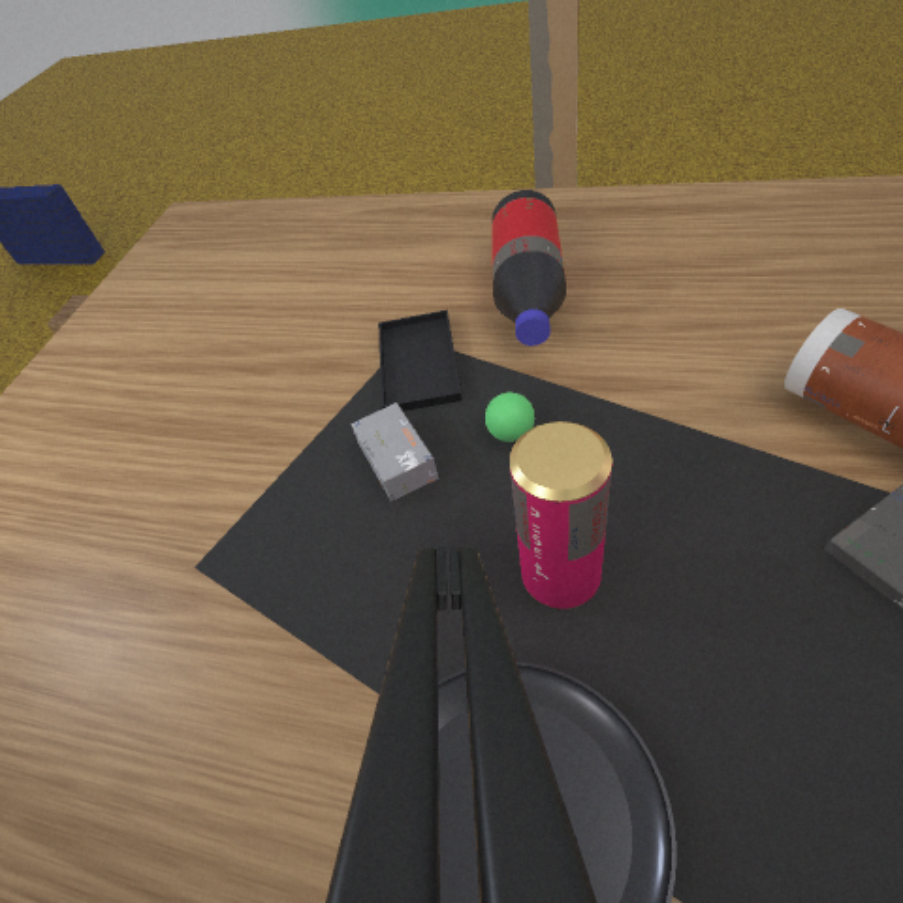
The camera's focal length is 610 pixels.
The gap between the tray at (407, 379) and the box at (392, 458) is 0.6 in.
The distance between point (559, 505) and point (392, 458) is 7.6 in.
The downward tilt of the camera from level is 50 deg.
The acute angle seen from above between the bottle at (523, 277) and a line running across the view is 88 deg.
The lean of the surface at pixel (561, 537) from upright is 0 deg.
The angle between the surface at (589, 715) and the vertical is 65 deg.
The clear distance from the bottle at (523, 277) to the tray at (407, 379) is 1.9 in.
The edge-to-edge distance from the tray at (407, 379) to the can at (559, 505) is 6.4 in.
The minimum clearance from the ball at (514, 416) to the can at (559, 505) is 3.5 in.
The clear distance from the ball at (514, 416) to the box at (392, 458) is 2.1 in.
